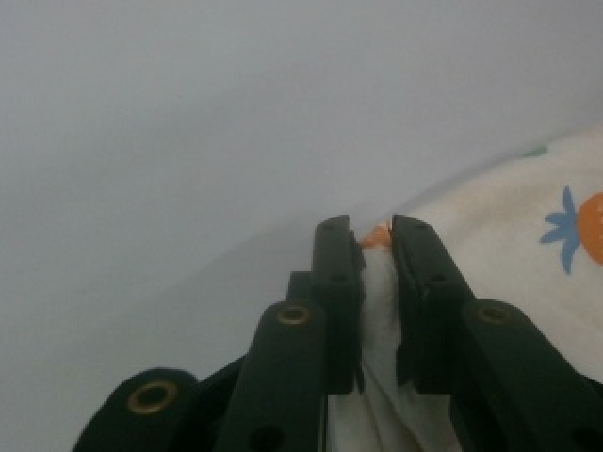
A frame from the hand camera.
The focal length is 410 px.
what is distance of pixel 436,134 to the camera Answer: Around 15.2 cm.
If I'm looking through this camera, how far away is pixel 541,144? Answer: Estimated at 15.7 cm.
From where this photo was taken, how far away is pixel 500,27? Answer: Somewhere near 19.7 cm.
